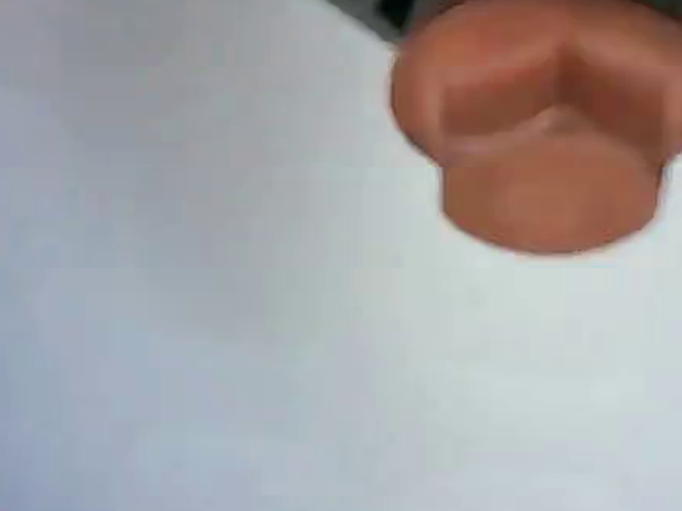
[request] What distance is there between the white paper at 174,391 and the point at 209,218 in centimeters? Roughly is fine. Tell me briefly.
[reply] Somewhere around 7 cm.
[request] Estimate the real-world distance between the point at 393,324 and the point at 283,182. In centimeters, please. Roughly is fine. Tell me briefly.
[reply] Looks like 8 cm.
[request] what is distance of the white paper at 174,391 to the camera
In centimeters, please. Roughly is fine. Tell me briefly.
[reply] The depth is 30 cm.
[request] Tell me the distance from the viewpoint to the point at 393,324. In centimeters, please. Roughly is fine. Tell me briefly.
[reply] I'd estimate 32 cm.
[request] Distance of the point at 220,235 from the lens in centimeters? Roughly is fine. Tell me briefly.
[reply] Its depth is about 31 cm.
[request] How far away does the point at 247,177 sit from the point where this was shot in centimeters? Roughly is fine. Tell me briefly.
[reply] Maybe 31 cm.
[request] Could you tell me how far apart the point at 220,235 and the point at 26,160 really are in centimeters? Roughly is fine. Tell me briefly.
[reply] Close to 8 cm.
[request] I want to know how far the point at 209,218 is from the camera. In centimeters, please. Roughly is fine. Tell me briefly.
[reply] That's 31 cm.
